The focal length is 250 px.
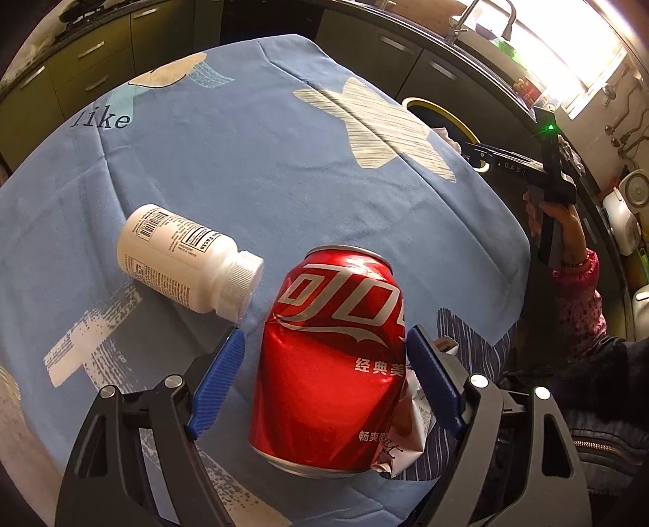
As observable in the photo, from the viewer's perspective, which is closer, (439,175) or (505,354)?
(505,354)

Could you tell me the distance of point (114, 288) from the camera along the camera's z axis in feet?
0.424

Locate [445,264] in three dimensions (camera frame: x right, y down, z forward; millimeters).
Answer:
(114, -2, 210)

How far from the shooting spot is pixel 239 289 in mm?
118

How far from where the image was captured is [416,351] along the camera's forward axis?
0.334 feet

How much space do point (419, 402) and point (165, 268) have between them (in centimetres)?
14.2

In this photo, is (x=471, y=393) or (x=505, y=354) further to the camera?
(x=505, y=354)

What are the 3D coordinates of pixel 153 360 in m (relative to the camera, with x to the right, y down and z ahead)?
(-0.106, 0.058, 0.123)

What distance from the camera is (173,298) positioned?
0.387 feet

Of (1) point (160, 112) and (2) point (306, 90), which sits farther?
(2) point (306, 90)

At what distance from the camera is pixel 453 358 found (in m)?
0.086

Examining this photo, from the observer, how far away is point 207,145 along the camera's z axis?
7.59 inches

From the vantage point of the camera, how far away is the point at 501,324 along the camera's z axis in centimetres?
20.5

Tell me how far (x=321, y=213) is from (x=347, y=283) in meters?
0.099

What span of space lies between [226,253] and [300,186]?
0.104 m

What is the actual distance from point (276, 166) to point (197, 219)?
8.2cm

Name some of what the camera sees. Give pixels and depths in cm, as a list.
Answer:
- crumpled white printed wrapper (410,429): 9.5 cm
- table (252,170): 19.4 cm
- dented red aluminium drink can (333,365): 10.0 cm
- white plastic pill bottle (187,259): 10.9 cm

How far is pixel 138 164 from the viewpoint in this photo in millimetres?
167
